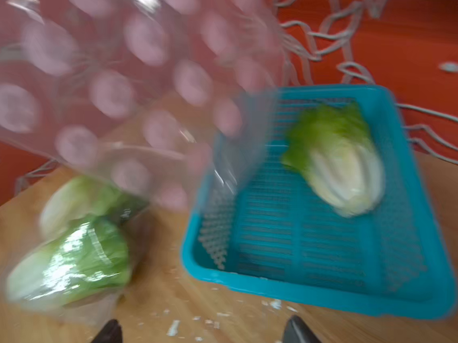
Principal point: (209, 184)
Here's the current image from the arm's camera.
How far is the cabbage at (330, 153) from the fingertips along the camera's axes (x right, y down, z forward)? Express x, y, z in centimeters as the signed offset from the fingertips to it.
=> 18.3, -8.5, 30.1
